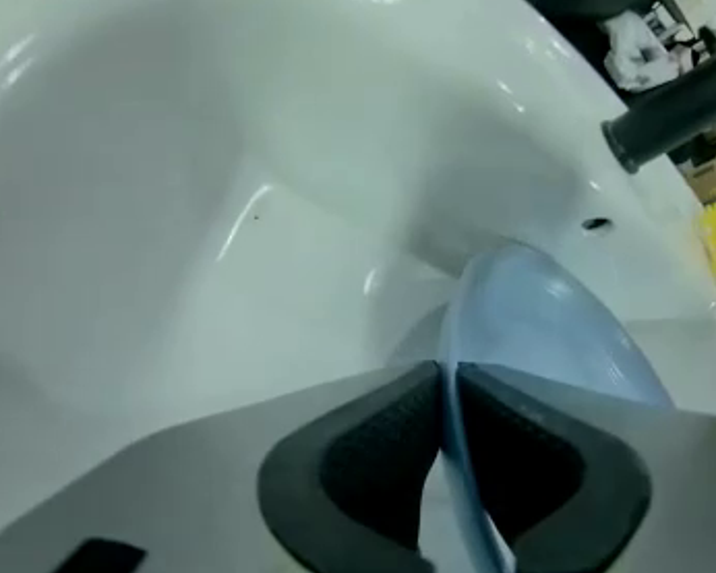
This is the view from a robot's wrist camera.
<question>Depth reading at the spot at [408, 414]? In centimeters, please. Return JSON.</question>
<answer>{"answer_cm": 9.8}</answer>
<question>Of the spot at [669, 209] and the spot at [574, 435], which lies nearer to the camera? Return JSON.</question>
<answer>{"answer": "spot at [574, 435]"}</answer>
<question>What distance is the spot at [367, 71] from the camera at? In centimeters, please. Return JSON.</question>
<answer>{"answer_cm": 11.7}</answer>
